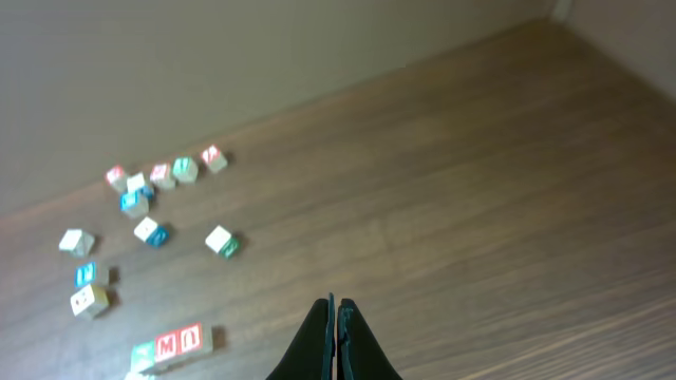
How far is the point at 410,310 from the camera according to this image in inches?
16.36

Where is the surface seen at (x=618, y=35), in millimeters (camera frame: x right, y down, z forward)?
(476, -258, 570)

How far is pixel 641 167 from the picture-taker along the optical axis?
1.521ft

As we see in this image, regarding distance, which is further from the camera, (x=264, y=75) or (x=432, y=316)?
(x=264, y=75)

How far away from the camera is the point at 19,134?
0.535 meters

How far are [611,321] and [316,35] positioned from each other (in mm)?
552

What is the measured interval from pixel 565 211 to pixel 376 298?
275 mm

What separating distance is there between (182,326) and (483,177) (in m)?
0.469

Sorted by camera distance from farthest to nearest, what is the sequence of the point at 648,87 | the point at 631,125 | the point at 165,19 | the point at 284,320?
the point at 648,87
the point at 631,125
the point at 165,19
the point at 284,320

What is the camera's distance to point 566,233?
43.2 centimetres

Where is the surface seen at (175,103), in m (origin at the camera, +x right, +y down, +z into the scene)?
(-0.269, -0.144, 0.578)

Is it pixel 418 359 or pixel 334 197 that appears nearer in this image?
pixel 418 359

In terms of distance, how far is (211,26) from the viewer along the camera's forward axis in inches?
19.65

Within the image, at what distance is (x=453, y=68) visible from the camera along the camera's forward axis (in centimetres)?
64.1

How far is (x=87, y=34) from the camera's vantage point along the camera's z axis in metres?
0.457

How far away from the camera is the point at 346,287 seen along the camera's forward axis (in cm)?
44.5

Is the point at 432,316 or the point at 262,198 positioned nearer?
the point at 432,316

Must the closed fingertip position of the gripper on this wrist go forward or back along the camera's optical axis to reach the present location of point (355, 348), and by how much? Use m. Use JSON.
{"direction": "back", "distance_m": 0.030}

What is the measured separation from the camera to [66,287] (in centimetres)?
52.5

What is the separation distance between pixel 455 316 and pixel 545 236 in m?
0.158

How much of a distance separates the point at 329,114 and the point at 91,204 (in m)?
0.463

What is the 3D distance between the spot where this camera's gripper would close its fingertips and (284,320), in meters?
0.372

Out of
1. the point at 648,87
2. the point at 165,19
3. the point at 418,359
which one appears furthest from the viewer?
the point at 648,87

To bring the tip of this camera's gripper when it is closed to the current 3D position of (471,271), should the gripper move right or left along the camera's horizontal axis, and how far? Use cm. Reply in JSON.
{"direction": "right", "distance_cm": 17.2}

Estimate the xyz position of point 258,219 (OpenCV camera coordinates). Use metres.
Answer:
(-0.118, 0.047, 0.531)

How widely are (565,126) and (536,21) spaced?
0.931 feet

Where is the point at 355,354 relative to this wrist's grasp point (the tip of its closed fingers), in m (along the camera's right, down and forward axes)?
(0.004, -0.004, -0.032)
